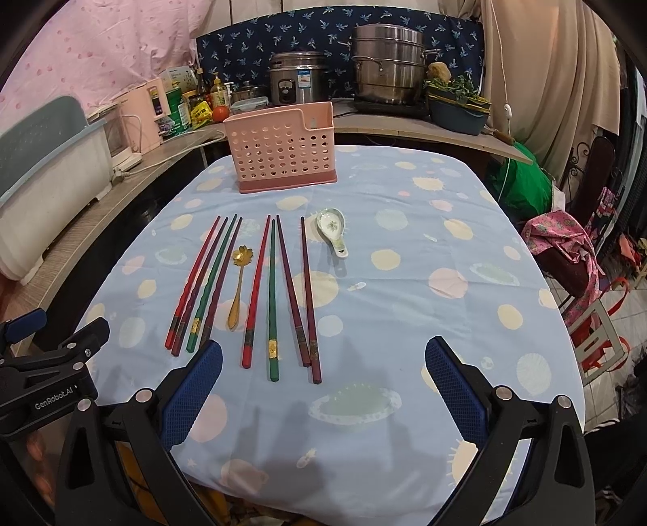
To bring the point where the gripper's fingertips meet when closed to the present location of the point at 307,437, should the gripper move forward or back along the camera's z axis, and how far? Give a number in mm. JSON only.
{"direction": "forward", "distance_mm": 36}

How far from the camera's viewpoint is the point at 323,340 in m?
0.228

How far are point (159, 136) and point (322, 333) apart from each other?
0.867m

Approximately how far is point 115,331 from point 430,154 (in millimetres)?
744

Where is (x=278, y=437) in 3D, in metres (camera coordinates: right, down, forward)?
(-0.038, 0.132, 0.165)

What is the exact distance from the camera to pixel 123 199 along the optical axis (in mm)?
364

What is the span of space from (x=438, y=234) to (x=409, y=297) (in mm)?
124

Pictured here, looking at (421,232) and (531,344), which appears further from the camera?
(421,232)

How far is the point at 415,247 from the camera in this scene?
12.03 inches

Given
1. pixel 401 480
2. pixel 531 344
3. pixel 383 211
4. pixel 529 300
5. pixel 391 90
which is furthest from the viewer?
pixel 391 90

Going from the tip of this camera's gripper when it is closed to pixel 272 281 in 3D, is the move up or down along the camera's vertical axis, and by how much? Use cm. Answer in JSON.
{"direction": "up", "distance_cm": 2.5}

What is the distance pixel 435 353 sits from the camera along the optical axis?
99 mm

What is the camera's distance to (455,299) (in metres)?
0.246

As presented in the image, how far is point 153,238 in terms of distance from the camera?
36.7cm

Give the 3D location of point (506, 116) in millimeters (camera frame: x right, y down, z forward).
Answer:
(698, -597, 631)

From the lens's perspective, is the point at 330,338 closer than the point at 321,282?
Yes

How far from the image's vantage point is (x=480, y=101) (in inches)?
21.54

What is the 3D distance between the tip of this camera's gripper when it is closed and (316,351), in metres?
0.094

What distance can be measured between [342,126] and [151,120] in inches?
24.81

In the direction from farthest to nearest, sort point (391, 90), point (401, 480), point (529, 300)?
point (391, 90), point (529, 300), point (401, 480)

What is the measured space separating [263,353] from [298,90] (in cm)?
95.9

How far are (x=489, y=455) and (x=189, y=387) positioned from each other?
9.8 centimetres

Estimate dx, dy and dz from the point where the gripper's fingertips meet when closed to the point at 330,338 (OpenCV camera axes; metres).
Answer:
(0.004, 0.026, 0.100)

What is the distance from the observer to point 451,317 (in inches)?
9.13

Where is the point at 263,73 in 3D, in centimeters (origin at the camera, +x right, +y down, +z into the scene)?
(-31.9, -102.4, 96.4)

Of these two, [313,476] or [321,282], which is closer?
[313,476]

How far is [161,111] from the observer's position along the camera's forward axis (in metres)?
0.574
